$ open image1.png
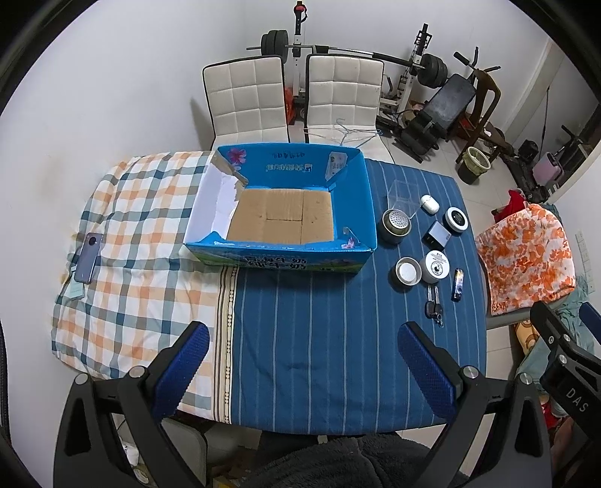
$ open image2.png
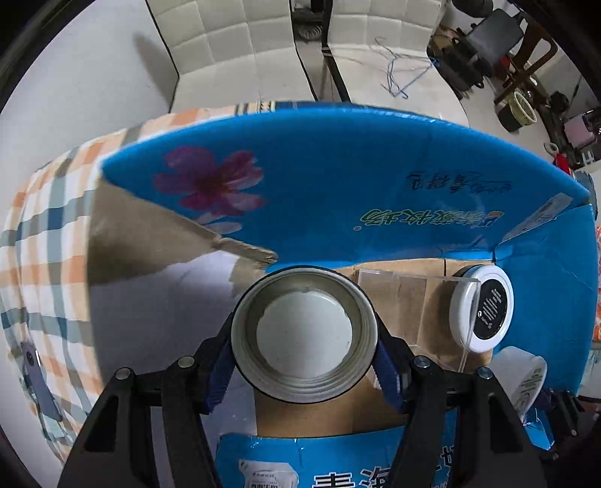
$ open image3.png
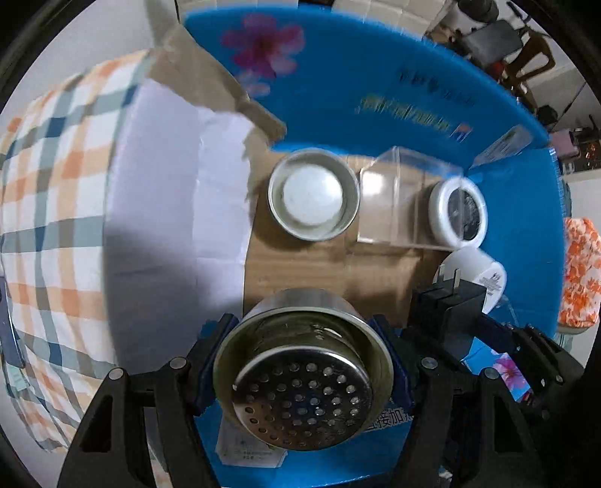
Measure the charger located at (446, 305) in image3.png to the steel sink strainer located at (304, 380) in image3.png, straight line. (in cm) 8.3
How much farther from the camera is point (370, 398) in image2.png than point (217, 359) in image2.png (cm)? 8.4
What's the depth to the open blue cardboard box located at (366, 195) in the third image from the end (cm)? 41.5
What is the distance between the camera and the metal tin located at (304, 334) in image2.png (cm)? 9.1
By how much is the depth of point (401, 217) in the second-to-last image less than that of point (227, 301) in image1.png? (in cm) 32.5
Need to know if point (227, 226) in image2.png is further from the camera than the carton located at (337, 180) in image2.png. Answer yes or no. Yes
